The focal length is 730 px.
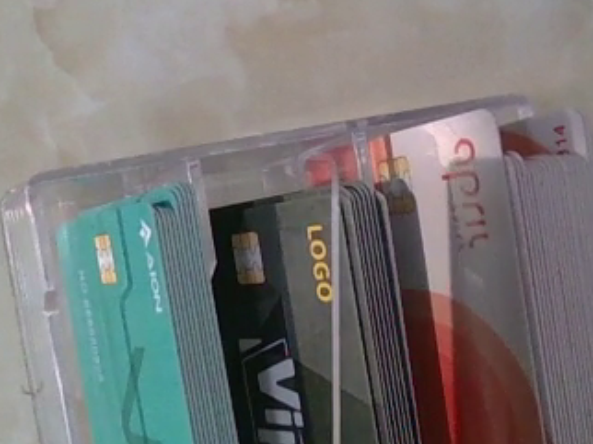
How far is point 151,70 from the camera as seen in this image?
0.641 feet

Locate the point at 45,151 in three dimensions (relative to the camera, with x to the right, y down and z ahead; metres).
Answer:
(-0.065, -0.018, 0.192)

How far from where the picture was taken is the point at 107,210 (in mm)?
157

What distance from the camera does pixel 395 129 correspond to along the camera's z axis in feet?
0.470

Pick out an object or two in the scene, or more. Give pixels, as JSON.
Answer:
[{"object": "thin card", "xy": [337, 341]}]

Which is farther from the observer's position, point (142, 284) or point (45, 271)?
point (45, 271)

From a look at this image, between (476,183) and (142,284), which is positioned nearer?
(476,183)

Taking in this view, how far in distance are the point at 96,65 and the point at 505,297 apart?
0.125 m

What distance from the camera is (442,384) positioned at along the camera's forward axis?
0.461ft

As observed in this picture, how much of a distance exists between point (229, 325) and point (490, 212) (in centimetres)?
6.4

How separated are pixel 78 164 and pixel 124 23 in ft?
0.130

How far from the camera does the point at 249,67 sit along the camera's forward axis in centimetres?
19.8

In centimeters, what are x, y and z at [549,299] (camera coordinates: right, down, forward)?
(4.4, 1.3, 12.3)

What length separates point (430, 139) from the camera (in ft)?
0.445

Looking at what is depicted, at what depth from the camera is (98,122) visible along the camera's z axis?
19.3 cm

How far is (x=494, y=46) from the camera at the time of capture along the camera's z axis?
0.207 meters

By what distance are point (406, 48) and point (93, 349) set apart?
116 mm

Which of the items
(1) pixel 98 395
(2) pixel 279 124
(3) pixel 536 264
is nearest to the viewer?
(3) pixel 536 264
